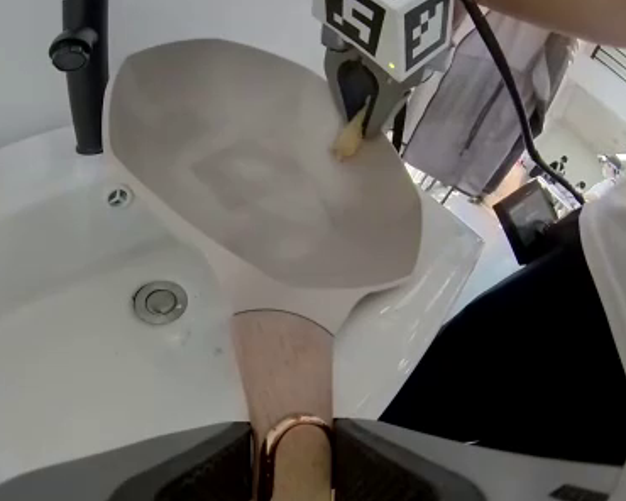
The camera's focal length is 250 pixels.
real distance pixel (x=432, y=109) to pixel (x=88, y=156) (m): 0.816
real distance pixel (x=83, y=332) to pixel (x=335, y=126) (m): 0.379
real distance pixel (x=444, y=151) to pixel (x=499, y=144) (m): 0.169
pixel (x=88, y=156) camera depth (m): 0.205
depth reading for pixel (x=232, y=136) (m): 0.288
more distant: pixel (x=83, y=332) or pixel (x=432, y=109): pixel (x=432, y=109)
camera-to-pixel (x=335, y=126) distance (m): 0.320
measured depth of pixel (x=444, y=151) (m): 0.741
